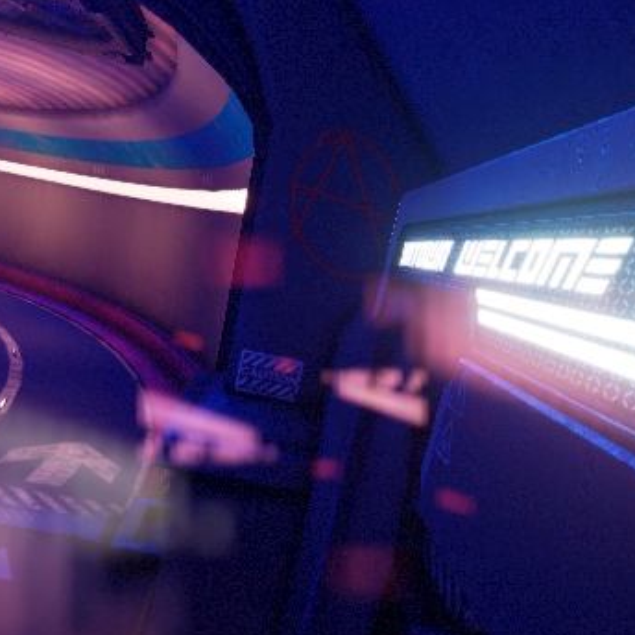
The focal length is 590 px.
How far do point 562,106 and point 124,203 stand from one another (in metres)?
34.4

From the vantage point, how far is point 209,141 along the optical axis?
2374cm

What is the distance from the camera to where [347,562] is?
705 cm

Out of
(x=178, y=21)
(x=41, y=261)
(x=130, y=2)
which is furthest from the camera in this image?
(x=41, y=261)

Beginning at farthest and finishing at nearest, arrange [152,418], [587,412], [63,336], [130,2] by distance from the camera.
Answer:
[63,336] → [152,418] → [130,2] → [587,412]

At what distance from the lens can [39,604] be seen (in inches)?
378

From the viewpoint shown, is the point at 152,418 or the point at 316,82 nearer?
the point at 316,82

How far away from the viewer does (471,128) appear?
6.65m

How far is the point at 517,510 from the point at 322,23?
751 cm

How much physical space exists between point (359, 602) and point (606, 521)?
21.4ft

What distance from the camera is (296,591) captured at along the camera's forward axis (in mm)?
7263

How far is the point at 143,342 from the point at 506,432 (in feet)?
103

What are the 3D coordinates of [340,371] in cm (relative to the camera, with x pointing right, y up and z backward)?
(31, -78, -798)

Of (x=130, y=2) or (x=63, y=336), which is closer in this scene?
(x=130, y=2)

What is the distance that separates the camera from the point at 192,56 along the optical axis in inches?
624

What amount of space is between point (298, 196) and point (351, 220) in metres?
0.79

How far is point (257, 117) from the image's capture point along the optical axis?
34.7 ft

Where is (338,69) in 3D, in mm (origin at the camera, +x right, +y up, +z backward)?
(259, 3057, -8104)

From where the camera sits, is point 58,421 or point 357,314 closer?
point 357,314

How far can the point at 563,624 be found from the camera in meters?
1.45

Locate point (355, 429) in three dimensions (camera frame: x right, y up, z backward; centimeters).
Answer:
(32, -96, -490)

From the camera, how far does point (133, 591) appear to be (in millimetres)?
10562

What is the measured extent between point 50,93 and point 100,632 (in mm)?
30819
